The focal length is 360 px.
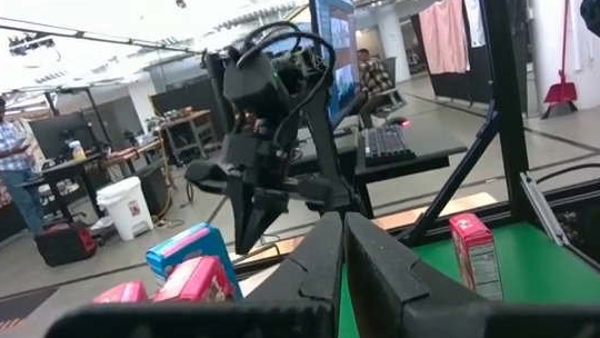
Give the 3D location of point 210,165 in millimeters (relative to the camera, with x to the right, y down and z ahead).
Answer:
(-111, -5, 450)

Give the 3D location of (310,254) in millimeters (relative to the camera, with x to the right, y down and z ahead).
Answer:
(2, 18, 77)

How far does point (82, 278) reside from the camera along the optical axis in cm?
335.3

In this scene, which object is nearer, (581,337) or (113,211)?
(581,337)

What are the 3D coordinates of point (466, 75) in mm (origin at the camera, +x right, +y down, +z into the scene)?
(2256, -1276, 4795)

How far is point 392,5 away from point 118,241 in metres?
4.88

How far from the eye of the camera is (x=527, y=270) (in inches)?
22.97

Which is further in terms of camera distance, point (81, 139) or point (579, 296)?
point (81, 139)

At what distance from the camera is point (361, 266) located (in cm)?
8.2

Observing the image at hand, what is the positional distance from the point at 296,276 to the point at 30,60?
20.254ft

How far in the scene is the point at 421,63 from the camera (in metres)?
5.81

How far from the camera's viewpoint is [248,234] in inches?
16.85

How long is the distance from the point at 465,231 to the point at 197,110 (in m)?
5.48

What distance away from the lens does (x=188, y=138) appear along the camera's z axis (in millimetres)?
5580

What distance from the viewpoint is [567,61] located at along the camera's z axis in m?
3.72

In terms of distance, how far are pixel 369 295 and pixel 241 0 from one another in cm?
541.0

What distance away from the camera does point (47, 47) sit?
4.85 meters

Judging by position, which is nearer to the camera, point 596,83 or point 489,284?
point 489,284

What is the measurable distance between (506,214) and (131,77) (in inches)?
224.30

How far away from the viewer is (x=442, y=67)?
5.19m

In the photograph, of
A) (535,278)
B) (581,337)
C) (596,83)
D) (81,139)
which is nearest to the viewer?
(581,337)

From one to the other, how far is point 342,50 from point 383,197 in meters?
2.21

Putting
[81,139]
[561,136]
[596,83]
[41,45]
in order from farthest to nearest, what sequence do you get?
[41,45]
[81,139]
[596,83]
[561,136]
